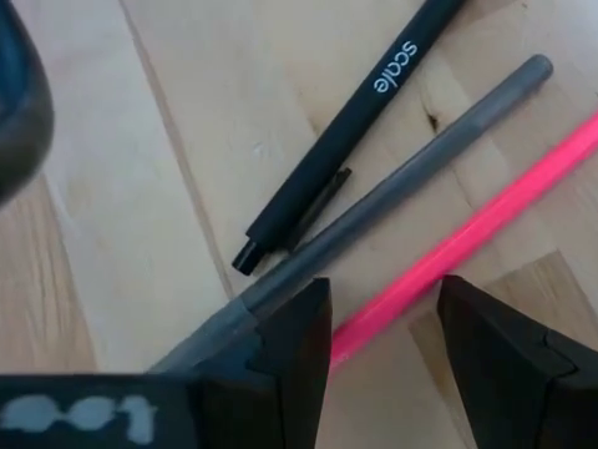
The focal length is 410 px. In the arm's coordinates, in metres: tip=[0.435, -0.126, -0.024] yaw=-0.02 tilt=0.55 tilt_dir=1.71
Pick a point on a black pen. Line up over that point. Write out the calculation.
Black pen: at (353, 125)
Where the gripper would land: (392, 299)
Error right in the picture: about -0.009 m
Error up in the picture: about 0.041 m
Picture right, in the arm's axes = (cos(yaw), sin(yaw)) = (cos(-0.02), sin(-0.02)) = (1.000, -0.020)
Picture up, in the arm's axes = (-sin(yaw), cos(yaw)) = (0.020, 1.000)
Move = error right * picture right + error up * picture up = -0.009 * (1.000, -0.020) + 0.041 * (0.020, 1.000) = (-0.008, 0.041) m
Goal = tip + move = (0.435, -0.126) + (-0.008, 0.041) = (0.427, -0.085) m
Length of the move = sqrt((-0.008)^2 + 0.041^2) = 0.042 m
Lined up before the move (within 0.02 m)? 0.042 >= 0.02, so no
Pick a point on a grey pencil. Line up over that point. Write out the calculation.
Grey pencil: at (415, 181)
Where the gripper would land: (392, 299)
Error right in the picture: about 0.005 m
Error up in the picture: about 0.027 m
Picture right, in the arm's axes = (cos(yaw), sin(yaw)) = (cos(-0.02), sin(-0.02)) = (1.000, -0.020)
Picture up, in the arm's axes = (-sin(yaw), cos(yaw)) = (0.020, 1.000)
Move = error right * picture right + error up * picture up = 0.005 * (1.000, -0.020) + 0.027 * (0.020, 1.000) = (0.006, 0.027) m
Goal = tip + move = (0.435, -0.126) + (0.006, 0.027) = (0.441, -0.099) m
Length of the move = sqrt(0.006^2 + 0.027^2) = 0.028 m
Lined up before the move (within 0.02 m)? 0.028 >= 0.02, so no
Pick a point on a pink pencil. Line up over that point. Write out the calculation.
Pink pencil: at (490, 225)
Where the gripper would land: (392, 299)
Error right in the picture: about 0.023 m
Error up in the picture: about 0.016 m
Picture right, in the arm's axes = (cos(yaw), sin(yaw)) = (cos(-0.02), sin(-0.02)) = (1.000, -0.020)
Picture up, in the arm's axes = (-sin(yaw), cos(yaw)) = (0.020, 1.000)
Move = error right * picture right + error up * picture up = 0.023 * (1.000, -0.020) + 0.016 * (0.020, 1.000) = (0.023, 0.016) m
Goal = tip + move = (0.435, -0.126) + (0.023, 0.016) = (0.458, -0.110) m
Length of the move = sqrt(0.023^2 + 0.016^2) = 0.028 m
Lined up before the move (within 0.02 m)? 0.028 >= 0.02, so no
